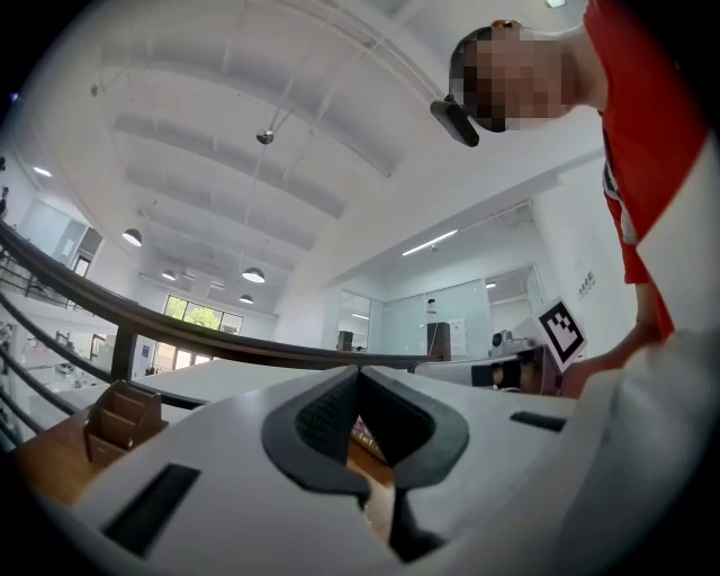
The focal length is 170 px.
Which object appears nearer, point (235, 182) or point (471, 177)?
point (471, 177)

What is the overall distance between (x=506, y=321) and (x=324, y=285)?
474.3cm

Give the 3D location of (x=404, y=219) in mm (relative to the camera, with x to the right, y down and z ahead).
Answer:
(549, -796, 1919)

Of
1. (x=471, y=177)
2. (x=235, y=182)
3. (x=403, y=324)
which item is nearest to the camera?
(x=471, y=177)

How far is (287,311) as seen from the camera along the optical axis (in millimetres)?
5186

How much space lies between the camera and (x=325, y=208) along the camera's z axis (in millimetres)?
3343

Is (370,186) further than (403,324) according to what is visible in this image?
No

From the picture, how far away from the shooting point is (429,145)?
1.834 m

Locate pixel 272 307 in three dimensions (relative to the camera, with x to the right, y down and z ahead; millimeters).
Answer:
(-3345, 842, 6180)

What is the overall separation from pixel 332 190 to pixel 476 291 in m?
3.350

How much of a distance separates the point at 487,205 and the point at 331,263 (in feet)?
8.763

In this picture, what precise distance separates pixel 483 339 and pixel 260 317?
674.0 centimetres

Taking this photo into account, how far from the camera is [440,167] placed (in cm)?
162.3

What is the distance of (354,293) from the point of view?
159.50 inches

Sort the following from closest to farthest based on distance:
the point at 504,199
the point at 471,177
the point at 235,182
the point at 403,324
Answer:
the point at 504,199
the point at 471,177
the point at 235,182
the point at 403,324

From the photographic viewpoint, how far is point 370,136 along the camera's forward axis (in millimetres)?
1956

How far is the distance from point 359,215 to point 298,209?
1487 mm

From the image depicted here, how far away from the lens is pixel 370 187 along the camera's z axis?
286.8 cm

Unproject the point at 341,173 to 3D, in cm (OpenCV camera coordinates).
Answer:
(-30.0, -197.5, 265.0)

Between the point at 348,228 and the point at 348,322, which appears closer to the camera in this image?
the point at 348,228

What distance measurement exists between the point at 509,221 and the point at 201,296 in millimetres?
8888

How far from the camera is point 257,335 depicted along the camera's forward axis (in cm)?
557.7

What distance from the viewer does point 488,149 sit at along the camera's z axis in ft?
3.702
